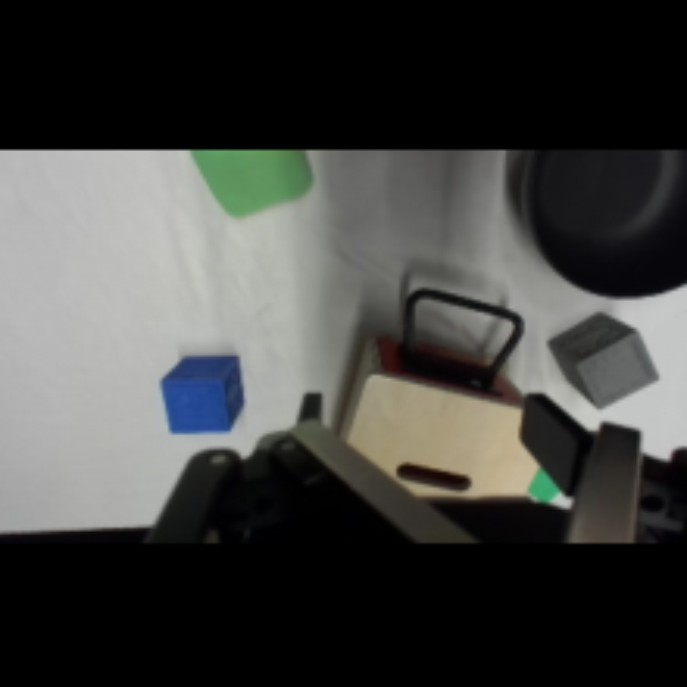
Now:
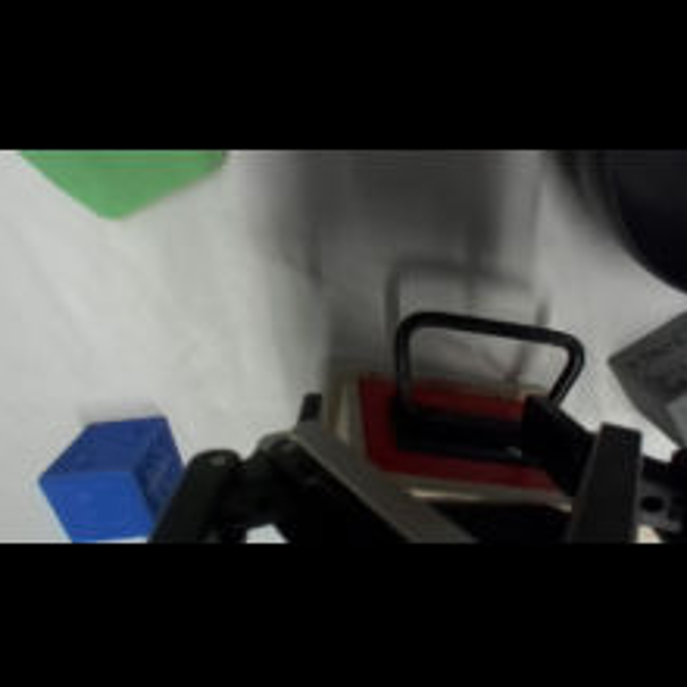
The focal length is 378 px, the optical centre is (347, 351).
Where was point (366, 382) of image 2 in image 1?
[382, 339]
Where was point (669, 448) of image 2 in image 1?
[593, 414]
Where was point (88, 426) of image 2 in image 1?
[184, 358]
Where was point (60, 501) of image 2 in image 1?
[170, 399]
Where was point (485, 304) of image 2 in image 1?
[465, 294]
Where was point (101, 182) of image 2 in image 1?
[239, 194]
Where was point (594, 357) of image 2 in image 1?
[538, 338]
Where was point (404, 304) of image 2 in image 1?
[412, 287]
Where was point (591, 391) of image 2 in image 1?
[536, 365]
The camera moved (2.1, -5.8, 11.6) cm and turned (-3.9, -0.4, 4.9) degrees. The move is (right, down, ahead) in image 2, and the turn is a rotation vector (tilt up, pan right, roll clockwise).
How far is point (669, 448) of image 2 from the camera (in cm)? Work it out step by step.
Same point in image 1: (593, 414)
Lens distortion: small
Corrected for the turn = (593, 414) rotated by (3.9, 0.4, -4.9) degrees = (598, 367)
Parallax in y = 367 - 448 = -81 px
Pixels from centre = 367 - 351 = 16 px
Depth = (focal length * move down - pixels from centre * move ahead) / parallax = (378 * (-5.8) - 16 * 11.6) / (-81) = (-2192.4 - 185.6) / (-81) = -2378 / (-81) = 29.4 cm
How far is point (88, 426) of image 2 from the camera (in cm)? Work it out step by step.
Same point in image 1: (184, 358)
Lens distortion: small
Corrected for the turn = (184, 358) rotated by (3.9, 0.4, -4.9) degrees = (187, 346)
Parallax in x = 187 - 88 = 99 px
Pixels from centre = 187 - 347 = -160 px
Depth = (focal length * move right - pixels from centre * move ahead) / parallax = (378 * 2.1 - (-160) * 11.6) / 99 = (793.8 - (-1856)) / 99 = 2649.8 / 99 = 26.8 cm
